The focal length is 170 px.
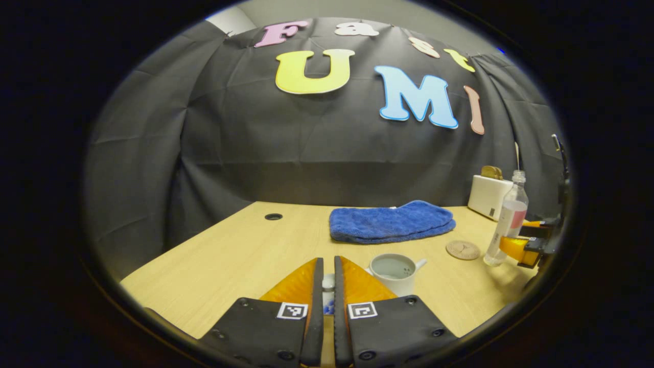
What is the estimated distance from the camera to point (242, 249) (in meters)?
0.296

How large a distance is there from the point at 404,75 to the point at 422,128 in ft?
0.995

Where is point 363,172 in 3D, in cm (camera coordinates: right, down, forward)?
(13.0, -6.8, 59.4)

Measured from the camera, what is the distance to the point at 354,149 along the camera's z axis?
577mm

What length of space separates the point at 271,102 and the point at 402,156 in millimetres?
561

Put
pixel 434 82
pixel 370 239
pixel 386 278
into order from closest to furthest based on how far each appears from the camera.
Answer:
pixel 386 278, pixel 370 239, pixel 434 82

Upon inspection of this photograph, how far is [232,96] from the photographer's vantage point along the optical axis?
1.597 ft

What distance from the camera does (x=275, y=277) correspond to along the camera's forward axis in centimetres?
22.5

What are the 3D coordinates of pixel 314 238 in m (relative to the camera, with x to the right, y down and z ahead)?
(-0.033, 0.137, 0.378)

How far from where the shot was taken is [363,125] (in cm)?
55.9

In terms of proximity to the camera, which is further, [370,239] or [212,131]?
[212,131]

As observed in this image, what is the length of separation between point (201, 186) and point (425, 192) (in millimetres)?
961

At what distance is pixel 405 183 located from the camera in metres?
0.597

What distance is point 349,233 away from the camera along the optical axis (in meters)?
0.348

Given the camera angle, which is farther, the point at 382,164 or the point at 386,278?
the point at 382,164

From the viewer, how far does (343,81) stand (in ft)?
1.674

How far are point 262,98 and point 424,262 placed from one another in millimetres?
733

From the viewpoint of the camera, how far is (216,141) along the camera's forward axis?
529mm

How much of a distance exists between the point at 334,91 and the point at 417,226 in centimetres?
59.9

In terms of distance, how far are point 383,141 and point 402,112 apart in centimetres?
17.0

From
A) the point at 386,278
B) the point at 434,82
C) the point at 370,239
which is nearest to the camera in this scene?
the point at 386,278

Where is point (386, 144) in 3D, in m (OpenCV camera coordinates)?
(0.221, -0.187, 0.569)
